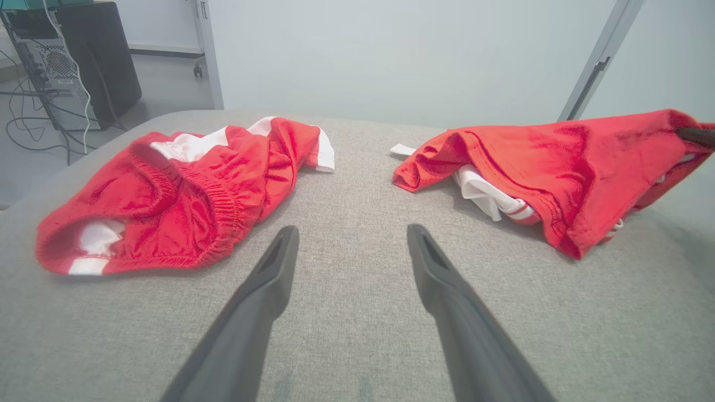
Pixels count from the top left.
[request] quick check: the spot at [111, 110] or the spot at [161, 207] closer to cam? Reply in plain English.
[reply] Between the spot at [111, 110] and the spot at [161, 207], the one that comes first in depth is the spot at [161, 207].
[request] Determine the distance from the spot at [394, 20] to the spot at [567, 388]. Reply in plain English.
[reply] The straight-line distance between the spot at [394, 20] and the spot at [567, 388] is 0.703 metres.
[request] Can you see whether the spot at [452, 210] or the spot at [394, 20] is farther from the camera? Reply in plain English.
[reply] Between the spot at [452, 210] and the spot at [394, 20], the one lying at greater depth is the spot at [394, 20].
[request] Range to the spot at [567, 388]? Reply in plain English.
[reply] The spot at [567, 388] sits 0.166 metres from the camera.
[request] From the camera, how far is the spot at [180, 83]? Reply in plain English.
[reply] The spot at [180, 83] sits 1.721 metres from the camera.
[request] camera to the spot at [266, 83] distance pls
Reply in plain English.
[reply] From where the picture was taken, the spot at [266, 83] is about 0.732 metres away.
